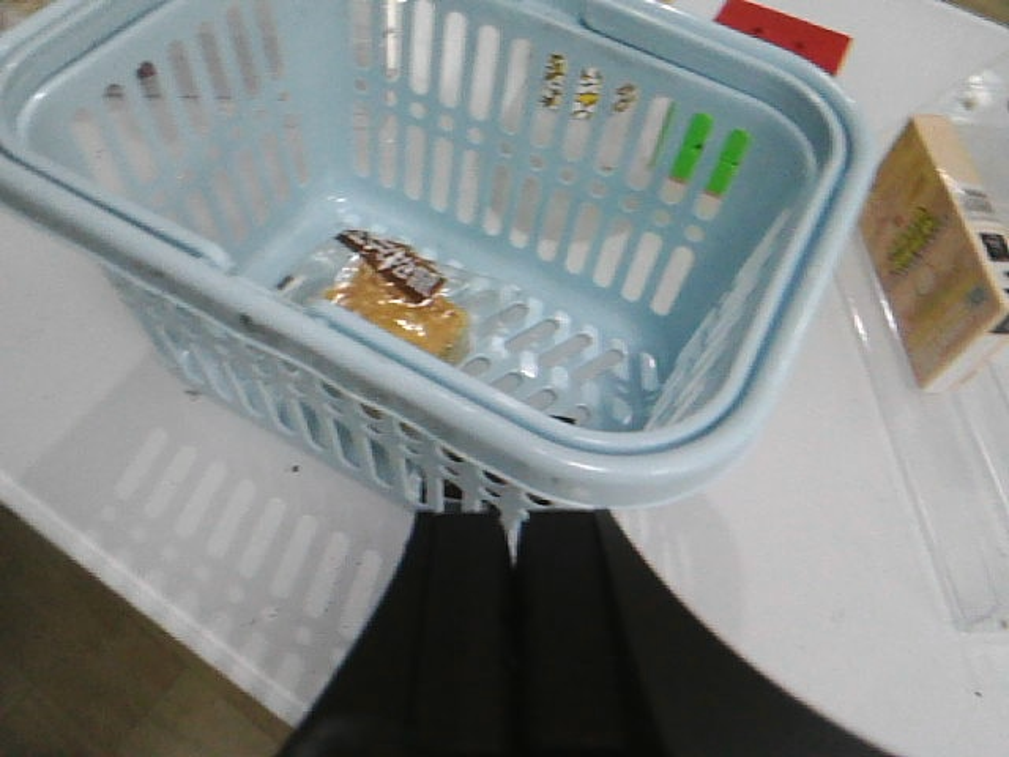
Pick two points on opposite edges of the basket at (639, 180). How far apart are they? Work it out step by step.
Real size ≈ 25.1 cm
Opposite edges: (96, 255), (834, 255)
Size in the image = 834 - 96 = 738 px
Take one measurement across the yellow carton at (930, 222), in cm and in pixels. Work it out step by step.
Real size ≈ 15.2 cm
Opposite edges: (900, 137), (980, 364)
Size in the image = √((980 - 900)² + (364 - 137)²) = 241 px
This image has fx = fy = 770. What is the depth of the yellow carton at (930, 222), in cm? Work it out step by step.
Distance = focal length × real size / size in the image = 770 × 15.2 / 241 = 48.6 cm
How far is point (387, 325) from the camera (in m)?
0.404
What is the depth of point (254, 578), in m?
0.378
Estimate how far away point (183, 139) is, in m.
0.382
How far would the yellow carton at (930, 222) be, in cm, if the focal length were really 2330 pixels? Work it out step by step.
Distance = focal length × real size / size in the image = 2330 × 15.2 / 241 = 147.0 cm
